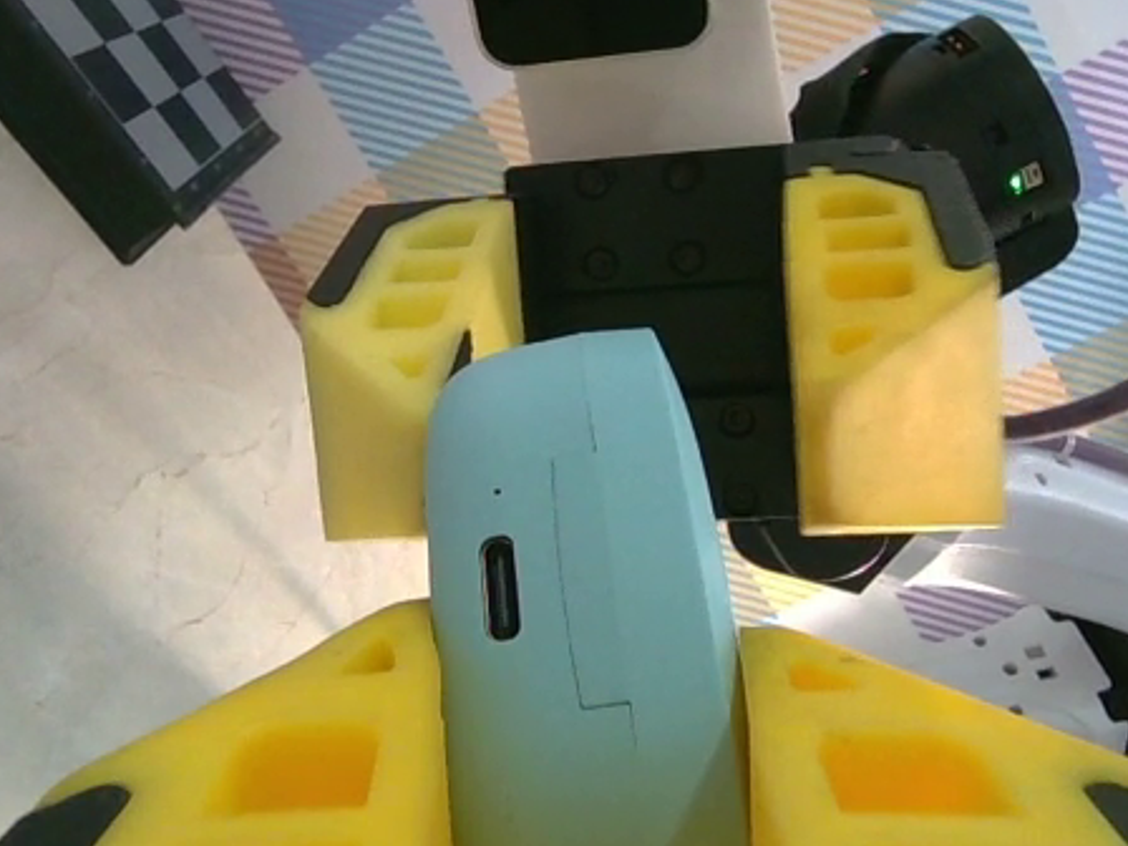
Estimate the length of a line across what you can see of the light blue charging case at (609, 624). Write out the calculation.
Real size: about 2.4 cm
Opposite edges: (437, 641), (728, 613)
Size in the image = sqrt((728 - 437)^2 + (641 - 613)^2) = 292 px
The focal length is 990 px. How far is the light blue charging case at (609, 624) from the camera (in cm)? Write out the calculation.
Distance = focal length * real size / size in the image = 990 * 2.4 / 292 = 8.1 cm
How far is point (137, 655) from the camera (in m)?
0.396
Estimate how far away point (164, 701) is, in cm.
39.7
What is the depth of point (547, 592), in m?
0.080
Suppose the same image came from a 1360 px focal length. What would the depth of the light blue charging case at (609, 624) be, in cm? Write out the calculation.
Distance = focal length * real size / size in the image = 1360 * 2.4 / 292 = 11.2 cm
